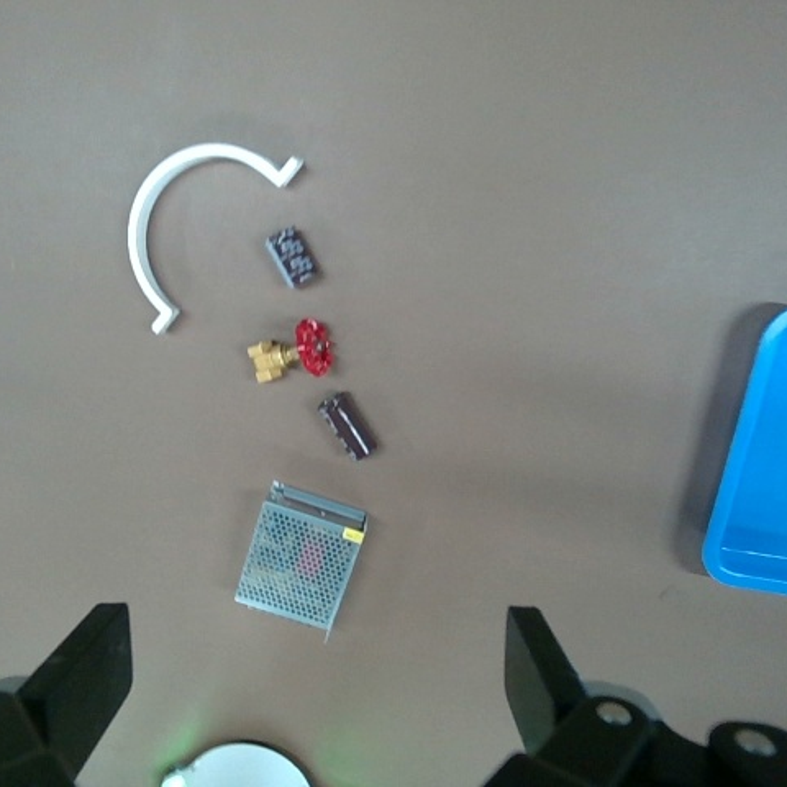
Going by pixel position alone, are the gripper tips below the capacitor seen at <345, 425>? yes
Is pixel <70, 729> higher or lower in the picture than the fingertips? lower
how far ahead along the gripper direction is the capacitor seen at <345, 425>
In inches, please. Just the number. 16.6
